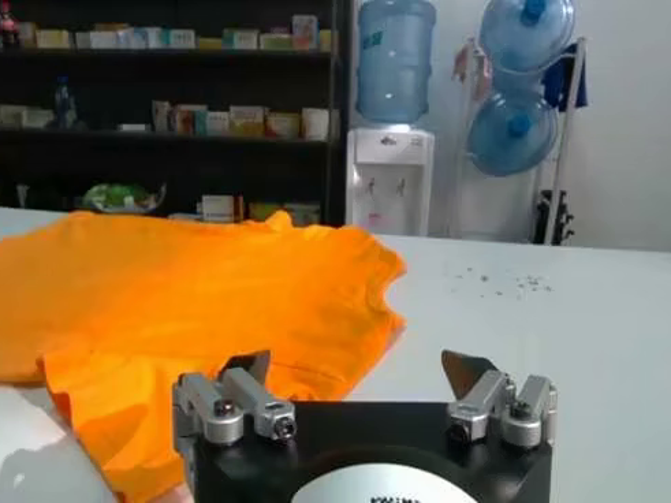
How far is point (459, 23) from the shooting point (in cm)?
171.2

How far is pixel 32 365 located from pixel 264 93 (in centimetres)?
173.7

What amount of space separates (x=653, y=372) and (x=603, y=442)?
11.7cm

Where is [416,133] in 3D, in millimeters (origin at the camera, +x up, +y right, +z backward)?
(395, 269, -1518)

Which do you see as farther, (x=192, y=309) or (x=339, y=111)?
(x=339, y=111)

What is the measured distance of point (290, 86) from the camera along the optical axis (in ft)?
6.17

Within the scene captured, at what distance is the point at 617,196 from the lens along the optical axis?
5.978ft

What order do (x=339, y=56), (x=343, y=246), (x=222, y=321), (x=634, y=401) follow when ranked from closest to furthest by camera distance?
(x=634, y=401) → (x=222, y=321) → (x=343, y=246) → (x=339, y=56)

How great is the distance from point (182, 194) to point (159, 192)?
0.346 feet

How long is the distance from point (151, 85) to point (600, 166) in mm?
1915

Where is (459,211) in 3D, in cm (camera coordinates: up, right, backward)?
(17.1, 52.9, -193.0)

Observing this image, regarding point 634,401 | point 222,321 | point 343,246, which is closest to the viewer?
point 634,401

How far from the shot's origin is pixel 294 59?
5.777 ft

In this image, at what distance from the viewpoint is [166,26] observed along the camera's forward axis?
1.88 metres

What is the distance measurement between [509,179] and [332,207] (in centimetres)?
73.8

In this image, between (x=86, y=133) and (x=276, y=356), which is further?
(x=86, y=133)

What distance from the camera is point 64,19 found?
6.383ft

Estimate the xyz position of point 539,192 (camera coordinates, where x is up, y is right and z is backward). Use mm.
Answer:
(237, 812, -1804)

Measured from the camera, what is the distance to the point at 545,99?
4.903 ft

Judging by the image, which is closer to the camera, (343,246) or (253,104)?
(343,246)

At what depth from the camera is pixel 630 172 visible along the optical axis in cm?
178.7

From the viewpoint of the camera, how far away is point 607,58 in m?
1.68

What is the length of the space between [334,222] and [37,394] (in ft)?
5.51
